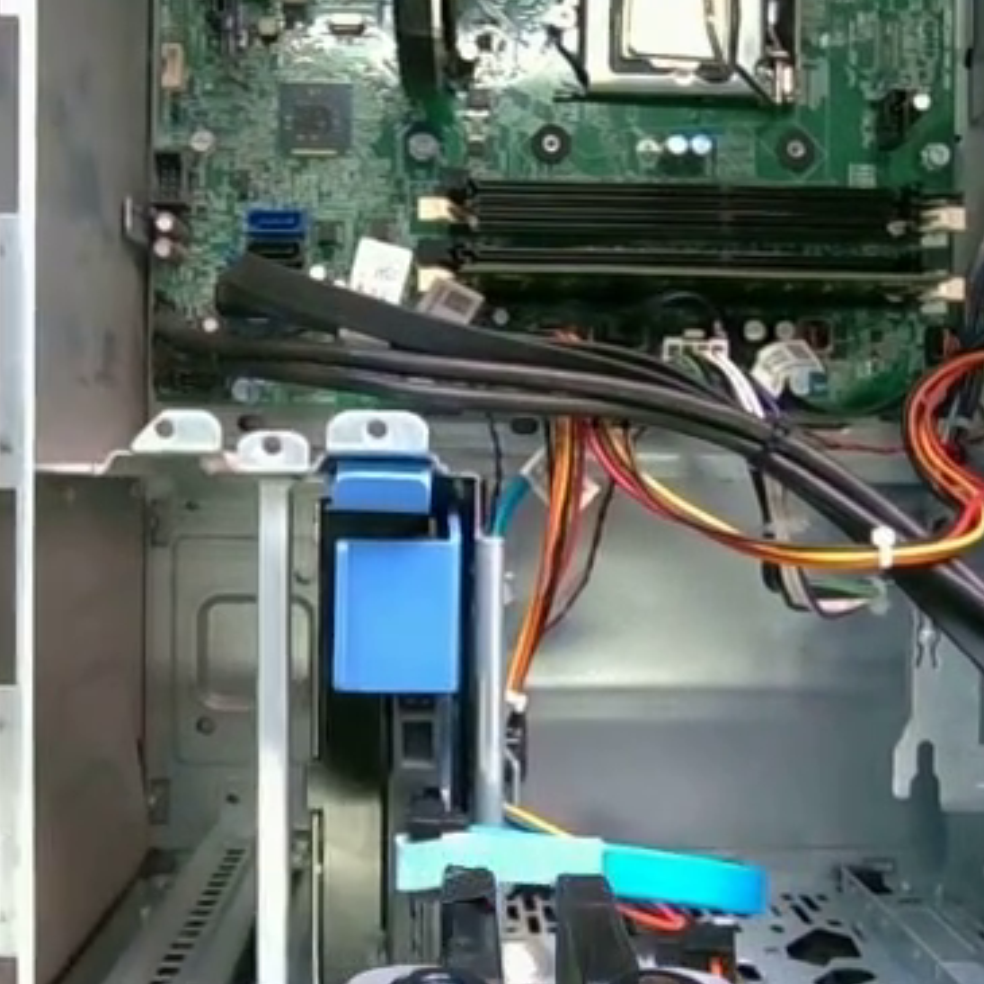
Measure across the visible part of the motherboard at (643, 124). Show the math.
Physical size: about 24.7 cm
Edges: (155, 124), (955, 124)
Apparent size = 955 - 155 = 800 px
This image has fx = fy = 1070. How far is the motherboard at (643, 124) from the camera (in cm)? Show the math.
Depth = focal length * physical size / apparent size = 1070 * 24.7 / 800 = 33.0 cm
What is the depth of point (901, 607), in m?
0.348
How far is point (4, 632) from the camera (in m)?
0.174
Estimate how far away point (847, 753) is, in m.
0.348
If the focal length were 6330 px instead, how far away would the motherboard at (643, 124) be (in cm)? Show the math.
Depth = focal length * physical size / apparent size = 6330 * 24.7 / 800 = 195.4 cm
